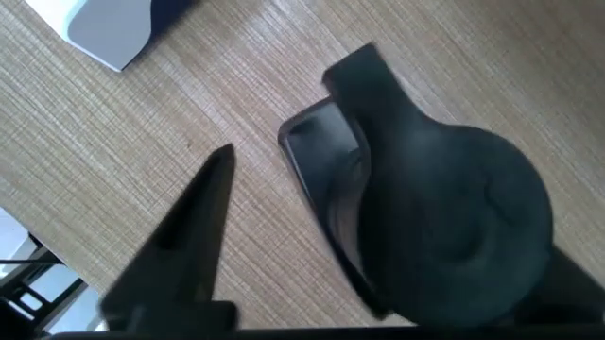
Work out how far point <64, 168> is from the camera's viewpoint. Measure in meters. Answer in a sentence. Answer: Point <64, 168> sits about 0.179 metres away.
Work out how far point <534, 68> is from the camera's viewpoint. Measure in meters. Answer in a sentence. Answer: Point <534, 68> sits about 0.189 metres away.
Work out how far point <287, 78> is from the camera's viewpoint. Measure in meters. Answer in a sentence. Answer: Point <287, 78> sits about 0.182 metres away.
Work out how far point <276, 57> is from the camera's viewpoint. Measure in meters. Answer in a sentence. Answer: Point <276, 57> sits about 0.180 metres away.
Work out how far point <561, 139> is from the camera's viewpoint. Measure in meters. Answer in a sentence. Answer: Point <561, 139> sits about 0.192 metres away.
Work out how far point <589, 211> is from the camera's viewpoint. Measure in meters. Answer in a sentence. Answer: Point <589, 211> sits about 0.196 metres away.
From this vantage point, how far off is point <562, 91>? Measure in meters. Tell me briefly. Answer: 0.191 metres, roughly.
